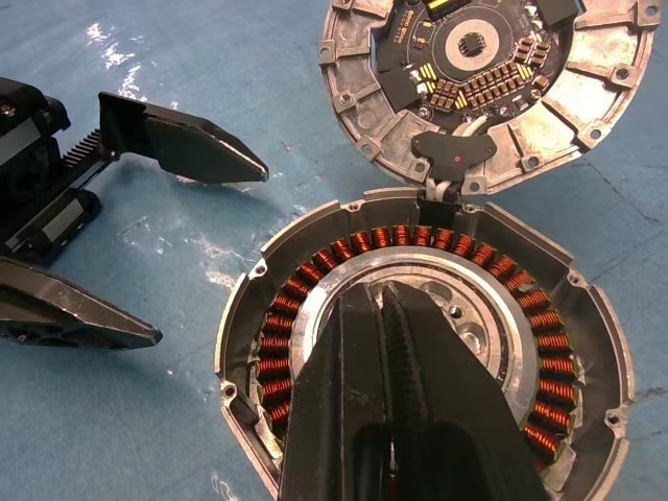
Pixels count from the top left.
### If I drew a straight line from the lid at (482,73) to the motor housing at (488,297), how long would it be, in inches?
Roughly 2.7 inches.

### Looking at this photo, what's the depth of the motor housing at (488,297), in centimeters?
Roughly 11.1 centimeters.

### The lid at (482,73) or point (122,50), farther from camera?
Point (122,50).

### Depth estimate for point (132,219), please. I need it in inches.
Roughly 7.0 inches.

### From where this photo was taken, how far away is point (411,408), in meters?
Roughly 0.061 meters.

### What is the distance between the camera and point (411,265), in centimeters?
Roughly 12.0 centimeters.

